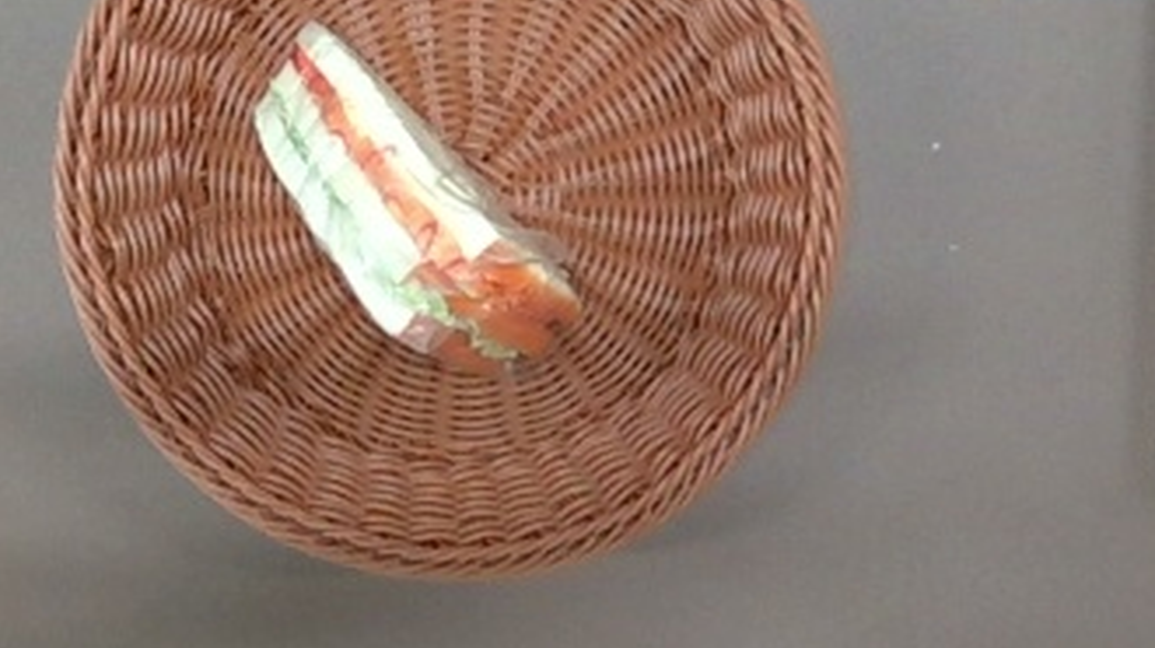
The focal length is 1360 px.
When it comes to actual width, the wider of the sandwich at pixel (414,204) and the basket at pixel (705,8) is the basket.
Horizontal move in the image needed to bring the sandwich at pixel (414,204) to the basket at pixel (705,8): right.
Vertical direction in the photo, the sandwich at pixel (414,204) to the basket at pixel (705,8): up.
